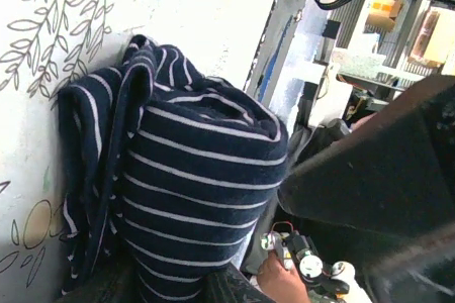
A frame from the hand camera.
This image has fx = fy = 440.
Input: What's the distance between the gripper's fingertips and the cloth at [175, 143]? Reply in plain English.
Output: Straight-line range from the fingertips to the cloth at [175, 143]: 2.1 inches.
